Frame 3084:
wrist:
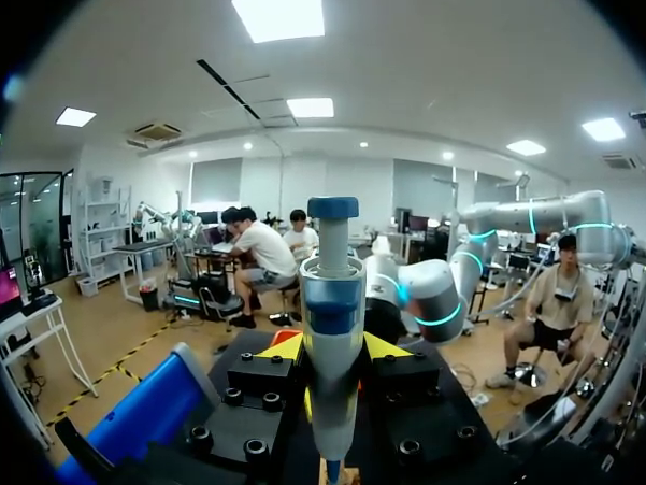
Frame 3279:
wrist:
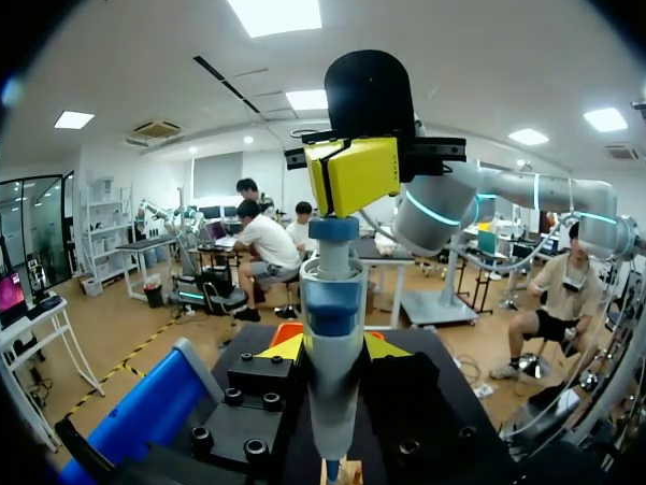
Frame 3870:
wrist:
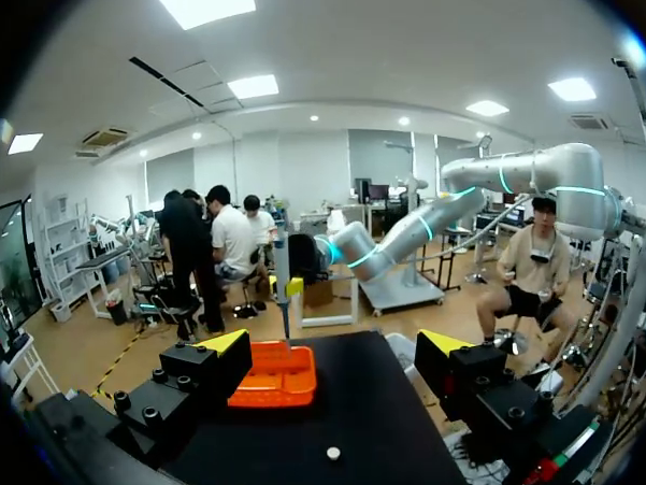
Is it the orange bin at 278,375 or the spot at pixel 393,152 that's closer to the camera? The orange bin at 278,375
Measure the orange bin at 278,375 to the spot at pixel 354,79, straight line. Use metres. Approx. 3.17 metres
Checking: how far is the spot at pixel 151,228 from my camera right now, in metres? Approx. 2.42 metres
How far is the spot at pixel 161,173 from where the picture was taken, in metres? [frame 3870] Approx. 4.66 metres
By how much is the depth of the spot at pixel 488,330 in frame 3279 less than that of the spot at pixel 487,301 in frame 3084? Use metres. 0.98 metres
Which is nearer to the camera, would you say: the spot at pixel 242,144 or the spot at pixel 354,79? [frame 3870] The spot at pixel 354,79
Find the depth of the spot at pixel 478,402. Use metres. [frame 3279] Approx. 0.35 metres
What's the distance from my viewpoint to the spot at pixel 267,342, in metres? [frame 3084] Approx. 0.70 metres
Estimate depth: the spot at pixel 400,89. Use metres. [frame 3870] Approx. 2.64 metres
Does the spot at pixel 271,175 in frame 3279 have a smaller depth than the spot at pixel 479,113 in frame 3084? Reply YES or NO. NO
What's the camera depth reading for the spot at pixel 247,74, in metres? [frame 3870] Approx. 2.02 metres
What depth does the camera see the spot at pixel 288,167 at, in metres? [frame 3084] Approx. 5.27 metres
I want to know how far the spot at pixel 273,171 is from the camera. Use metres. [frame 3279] Approx. 5.34 metres
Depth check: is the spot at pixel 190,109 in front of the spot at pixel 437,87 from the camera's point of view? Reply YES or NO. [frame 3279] NO
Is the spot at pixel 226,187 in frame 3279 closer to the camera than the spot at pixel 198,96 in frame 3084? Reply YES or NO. NO
